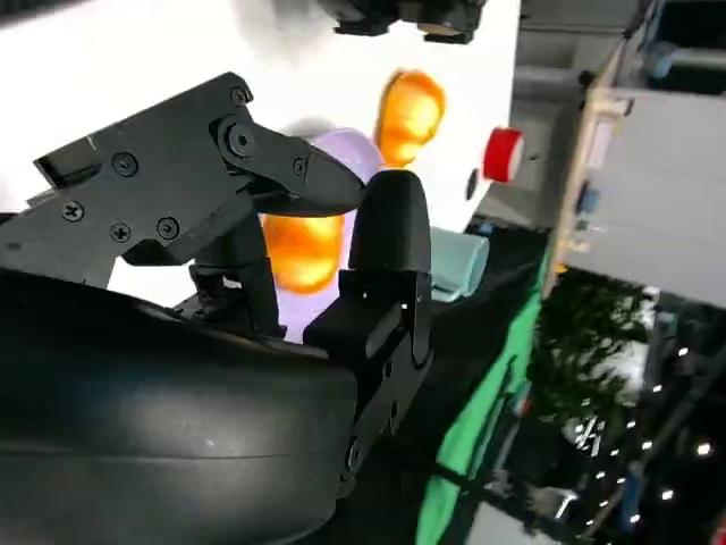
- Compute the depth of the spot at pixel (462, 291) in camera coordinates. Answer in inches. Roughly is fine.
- About 22 in.
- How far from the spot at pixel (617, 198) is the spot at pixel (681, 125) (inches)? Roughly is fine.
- About 18 in.
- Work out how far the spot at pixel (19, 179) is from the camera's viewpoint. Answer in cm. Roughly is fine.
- About 19 cm.
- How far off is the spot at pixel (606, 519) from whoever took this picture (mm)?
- About 3869 mm.
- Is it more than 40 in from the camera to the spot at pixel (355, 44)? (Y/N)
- N.
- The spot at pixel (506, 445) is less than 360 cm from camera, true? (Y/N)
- Y.
